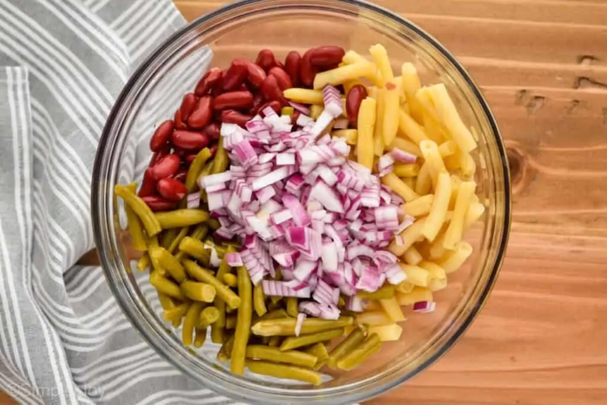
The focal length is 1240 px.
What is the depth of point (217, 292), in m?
0.539
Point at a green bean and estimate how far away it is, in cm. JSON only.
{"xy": [242, 322], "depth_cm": 54.3}
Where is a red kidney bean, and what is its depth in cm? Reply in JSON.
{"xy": [233, 101], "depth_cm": 55.8}
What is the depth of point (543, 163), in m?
0.618
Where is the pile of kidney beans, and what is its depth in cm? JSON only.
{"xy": [220, 108], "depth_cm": 56.1}
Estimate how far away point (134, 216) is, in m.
0.548
